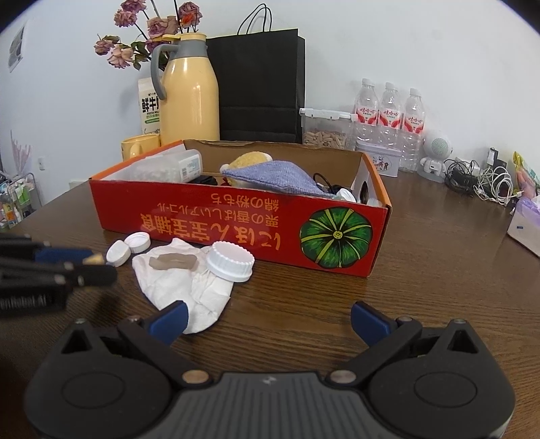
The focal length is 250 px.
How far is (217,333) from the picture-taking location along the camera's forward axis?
16.4 centimetres

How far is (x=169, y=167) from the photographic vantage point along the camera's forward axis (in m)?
0.258

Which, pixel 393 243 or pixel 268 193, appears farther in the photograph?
pixel 393 243

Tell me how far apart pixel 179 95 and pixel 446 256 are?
54.0cm

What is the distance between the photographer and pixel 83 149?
34.62 inches

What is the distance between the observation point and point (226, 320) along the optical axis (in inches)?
6.84

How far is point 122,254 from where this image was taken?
0.709 ft

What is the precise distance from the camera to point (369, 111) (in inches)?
20.45

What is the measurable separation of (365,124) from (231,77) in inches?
13.79

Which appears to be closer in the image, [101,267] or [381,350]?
[381,350]

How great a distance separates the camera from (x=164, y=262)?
0.677 ft

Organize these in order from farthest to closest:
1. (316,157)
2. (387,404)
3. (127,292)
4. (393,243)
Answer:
(316,157), (393,243), (127,292), (387,404)

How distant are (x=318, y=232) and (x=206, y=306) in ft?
0.342

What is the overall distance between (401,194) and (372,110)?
0.848 ft

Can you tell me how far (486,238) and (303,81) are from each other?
20.67 inches

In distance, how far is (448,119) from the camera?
19.24 inches

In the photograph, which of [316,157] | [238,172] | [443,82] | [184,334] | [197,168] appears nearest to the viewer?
[184,334]

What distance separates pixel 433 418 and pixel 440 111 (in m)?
0.730

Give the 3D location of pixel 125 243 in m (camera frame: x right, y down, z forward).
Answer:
(-0.152, 0.000, 0.233)

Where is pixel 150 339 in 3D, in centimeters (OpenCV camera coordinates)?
(-3.9, 3.2, 7.1)

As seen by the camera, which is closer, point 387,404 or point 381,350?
point 387,404

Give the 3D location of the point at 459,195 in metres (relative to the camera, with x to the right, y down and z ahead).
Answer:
(0.446, -0.114, 0.461)

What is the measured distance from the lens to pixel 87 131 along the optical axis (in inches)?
32.43
